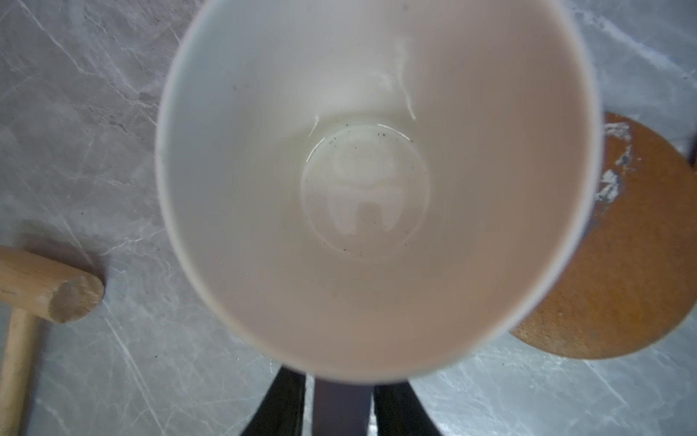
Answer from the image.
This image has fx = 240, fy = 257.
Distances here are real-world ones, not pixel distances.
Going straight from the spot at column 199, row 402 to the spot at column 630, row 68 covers 29.5 cm.
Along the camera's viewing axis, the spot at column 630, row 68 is 12.6 cm out.
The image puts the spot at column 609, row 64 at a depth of 12.7 cm.
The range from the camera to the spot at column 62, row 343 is 16.1 cm.
